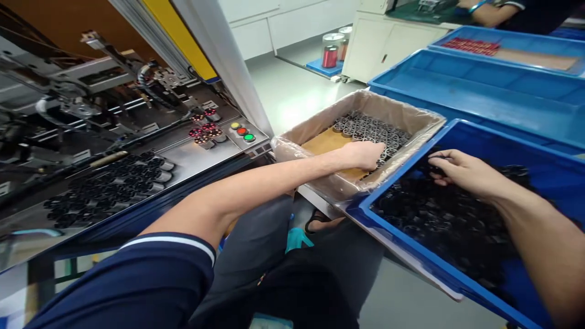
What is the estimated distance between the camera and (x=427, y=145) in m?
0.324

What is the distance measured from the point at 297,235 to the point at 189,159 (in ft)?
2.505

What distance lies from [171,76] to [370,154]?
0.473m

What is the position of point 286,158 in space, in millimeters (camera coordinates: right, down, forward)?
(-19, -22, 337)

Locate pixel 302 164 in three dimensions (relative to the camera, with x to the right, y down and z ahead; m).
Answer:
(0.012, -0.002, 0.235)

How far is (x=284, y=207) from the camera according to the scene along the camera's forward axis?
0.410m

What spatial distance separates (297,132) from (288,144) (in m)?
0.073

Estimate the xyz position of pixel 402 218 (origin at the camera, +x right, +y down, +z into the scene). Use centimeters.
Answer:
(23.9, 15.4, 31.6)

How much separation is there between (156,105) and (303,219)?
1.143m

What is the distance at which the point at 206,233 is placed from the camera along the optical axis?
16.5 cm

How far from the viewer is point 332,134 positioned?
0.476 m

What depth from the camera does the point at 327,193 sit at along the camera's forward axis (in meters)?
0.359

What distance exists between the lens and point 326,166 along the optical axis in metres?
0.242

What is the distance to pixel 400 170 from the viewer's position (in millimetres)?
289

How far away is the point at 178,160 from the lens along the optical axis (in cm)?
40.8

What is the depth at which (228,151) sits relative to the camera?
42.0 centimetres
